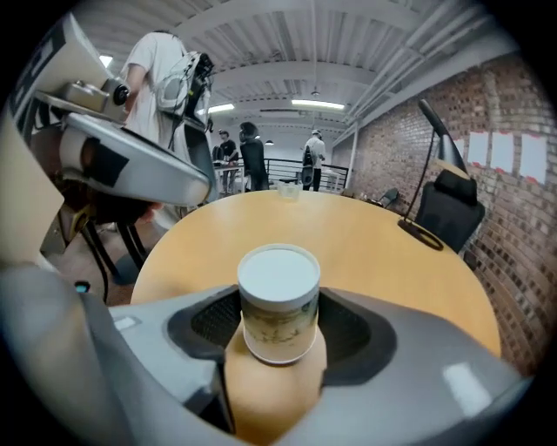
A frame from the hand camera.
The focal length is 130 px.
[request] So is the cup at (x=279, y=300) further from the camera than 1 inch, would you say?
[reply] yes
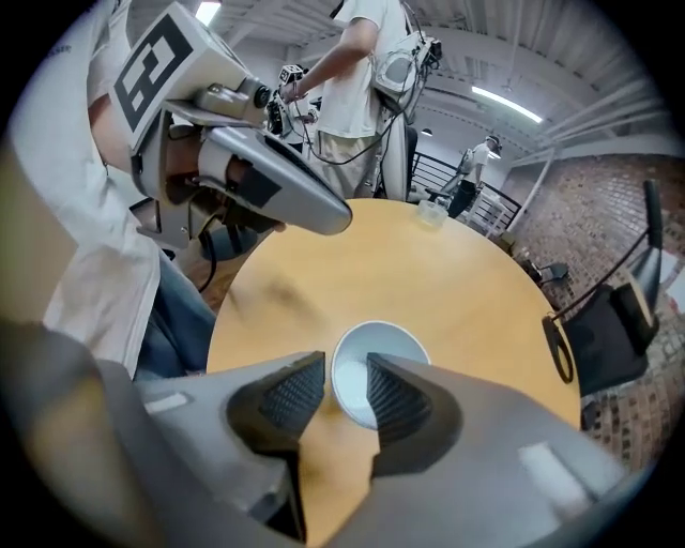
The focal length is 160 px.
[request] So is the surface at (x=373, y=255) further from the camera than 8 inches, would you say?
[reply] yes
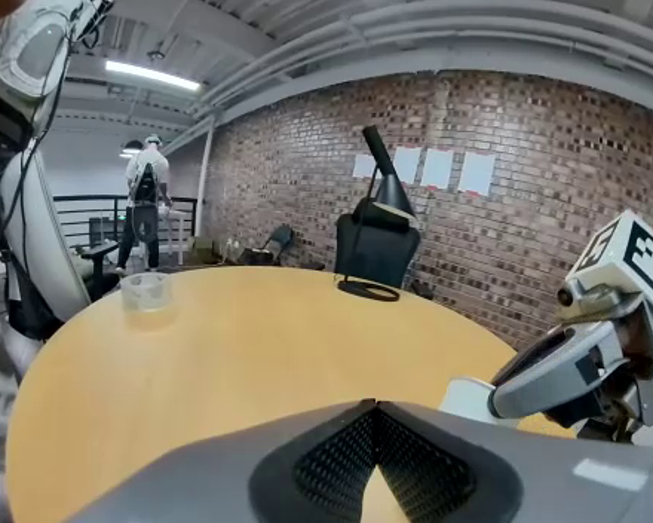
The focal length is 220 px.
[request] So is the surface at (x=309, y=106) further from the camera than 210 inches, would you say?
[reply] no
